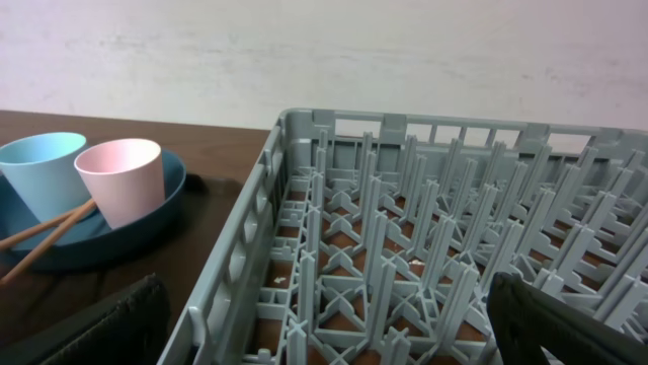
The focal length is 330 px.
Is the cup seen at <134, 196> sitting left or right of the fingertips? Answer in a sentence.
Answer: From the hand's current position, the cup seen at <134, 196> is to the left.
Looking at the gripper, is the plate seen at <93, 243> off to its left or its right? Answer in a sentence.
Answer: To grasp the plate seen at <93, 243>, the jaws have to slide left.
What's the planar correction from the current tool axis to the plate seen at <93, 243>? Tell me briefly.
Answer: Go 199 millimeters left and 96 millimeters down.
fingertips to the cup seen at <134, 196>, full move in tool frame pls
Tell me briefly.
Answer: Move 183 millimeters left, 74 millimeters down and 209 millimeters forward.
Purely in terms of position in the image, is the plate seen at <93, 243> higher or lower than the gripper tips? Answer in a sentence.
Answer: The plate seen at <93, 243> is higher in the image.
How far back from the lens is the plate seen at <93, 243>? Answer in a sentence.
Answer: Seen from the camera, the plate seen at <93, 243> lies at a depth of 283 millimeters.
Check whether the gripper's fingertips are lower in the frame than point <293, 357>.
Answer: No.
